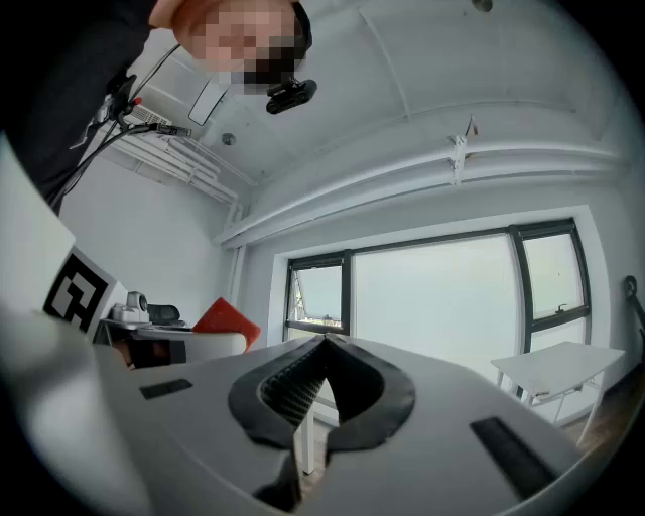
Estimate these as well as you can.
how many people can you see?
there's one person, up at the top with a blurred face.
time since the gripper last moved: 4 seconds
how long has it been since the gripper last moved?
4 seconds
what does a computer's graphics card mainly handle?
rendering images and video
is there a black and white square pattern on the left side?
yes, there is.
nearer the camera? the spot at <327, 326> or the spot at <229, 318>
The spot at <229, 318>
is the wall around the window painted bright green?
no, the wall around the window is white.
